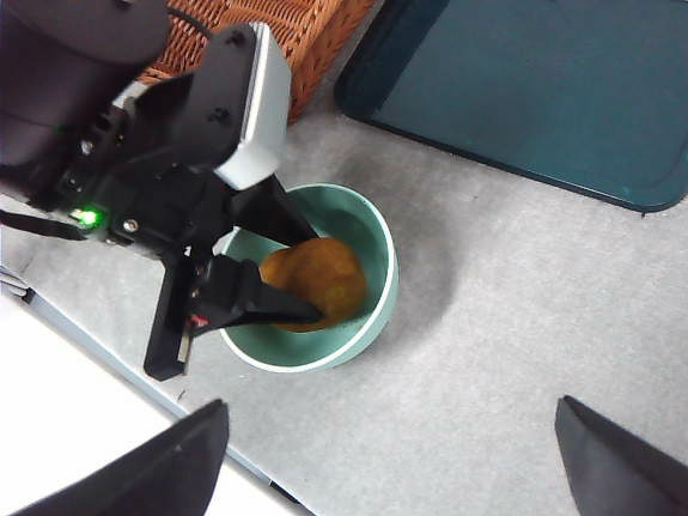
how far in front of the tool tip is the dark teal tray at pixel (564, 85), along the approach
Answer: about 28.5 cm
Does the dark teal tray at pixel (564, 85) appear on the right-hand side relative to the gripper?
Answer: yes
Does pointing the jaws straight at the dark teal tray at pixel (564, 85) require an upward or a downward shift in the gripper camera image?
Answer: up
